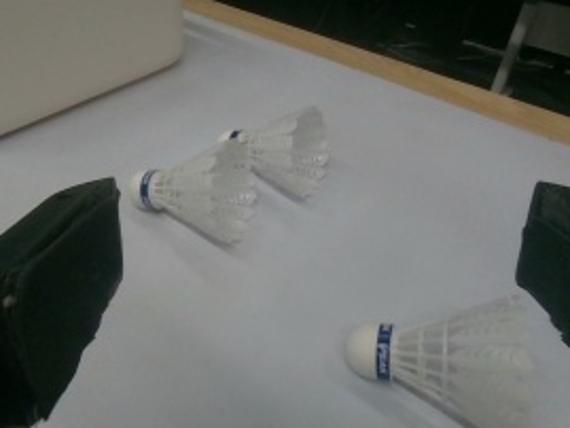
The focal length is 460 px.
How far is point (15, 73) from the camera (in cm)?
34.0
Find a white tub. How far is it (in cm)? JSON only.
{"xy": [3, 20], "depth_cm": 31.5}
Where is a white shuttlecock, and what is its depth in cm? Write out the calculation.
Pixel: (458, 361)
Opposite edges: (386, 380), (531, 362)
Size in the image = sqrt((531 - 386)^2 + (380 - 362)^2) = 146 px
True size: about 6.4 cm
Distance = focal length * true size / size in the image = 460 * 6.4 / 146 = 20.2 cm
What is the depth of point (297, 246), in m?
0.292
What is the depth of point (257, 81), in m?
0.462
